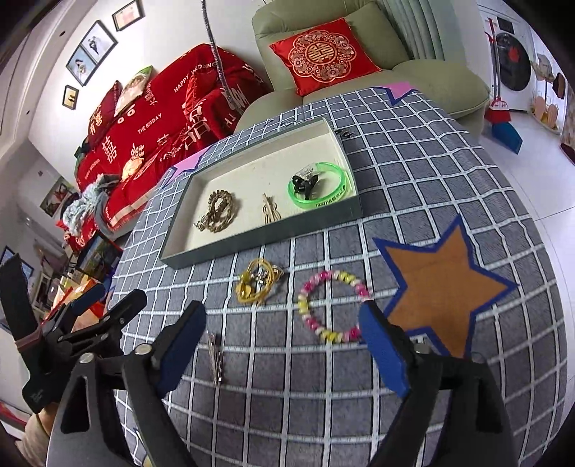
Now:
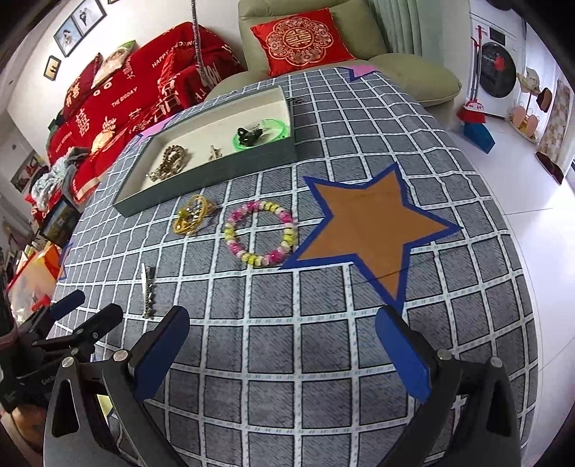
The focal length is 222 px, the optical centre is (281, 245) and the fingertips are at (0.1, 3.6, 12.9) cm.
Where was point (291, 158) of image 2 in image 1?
[357, 214]
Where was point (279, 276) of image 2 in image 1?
[359, 352]
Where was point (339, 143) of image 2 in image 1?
[402, 192]
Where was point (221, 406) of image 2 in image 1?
[301, 464]
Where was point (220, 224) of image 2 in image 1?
[290, 294]
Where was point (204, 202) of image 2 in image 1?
[269, 268]
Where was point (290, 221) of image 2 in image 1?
[366, 294]
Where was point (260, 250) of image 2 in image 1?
[338, 326]
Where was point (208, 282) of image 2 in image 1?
[285, 356]
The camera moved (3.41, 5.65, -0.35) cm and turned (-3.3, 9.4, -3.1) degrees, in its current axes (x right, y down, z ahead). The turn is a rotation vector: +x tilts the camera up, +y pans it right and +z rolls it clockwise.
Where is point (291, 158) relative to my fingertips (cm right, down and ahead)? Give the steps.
Same point in image 1: (357, 214)
Lens distortion: too large to triangulate
Depth by eye ~ 23.7 cm
Right of the camera ~ 1.1 cm
Down from the camera ~ -9.9 cm
Offset = (right, down, depth) - fingertips = (1.1, -9.9, 23.7) - (0.1, 3.6, 12.9) = (1.0, -13.5, 10.8) cm
Would closing now pinch that exact spot? no
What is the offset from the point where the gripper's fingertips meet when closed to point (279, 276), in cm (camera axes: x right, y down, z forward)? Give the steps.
Same point in image 1: (359, 352)
Lens distortion: too large to triangulate
Depth by eye ~ 17.6 cm
Right of the camera = (x - centre x) * depth / focal length = (279 - 281) * 17.6 / 222 = -0.2 cm
Down from the camera = (y - centre y) * depth / focal length = (276 - 245) * 17.6 / 222 = 2.5 cm
Offset = (right, down, depth) - fingertips = (-0.2, 2.5, 17.6) - (0.1, 3.6, 12.9) = (-0.3, -1.1, 4.7) cm
Would closing now pinch that exact spot? no
